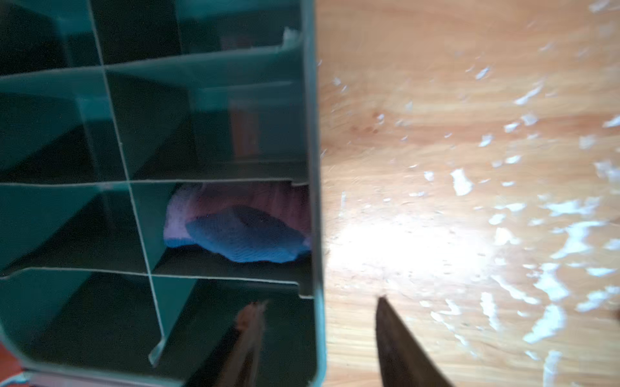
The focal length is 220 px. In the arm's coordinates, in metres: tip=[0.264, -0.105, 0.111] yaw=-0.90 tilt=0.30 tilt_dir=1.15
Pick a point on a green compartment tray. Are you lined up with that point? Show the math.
Green compartment tray: at (134, 109)
Spot straight below the gripper: (316, 293)
Offset right in the image ≈ -0.119 m
Offset up in the image ≈ 0.085 m
Image right, in the arm's axes = (cos(yaw), sin(yaw)) = (cos(-0.90), sin(-0.90)) = (0.622, -0.783)
Image up, in the arm's axes = (-sin(yaw), cos(yaw)) = (0.783, 0.622)
Move = offset right × image right + offset up × image up = -0.119 × (0.622, -0.783) + 0.085 × (0.783, 0.622) = (-0.007, 0.146) m
Goal = tip + move = (0.264, -0.105) + (-0.007, 0.146) = (0.257, 0.041) m
Length of the move = √((-0.007)² + 0.146²) = 0.146 m
Lined up (within 0.02 m)? 0.146 ≥ 0.02, so no
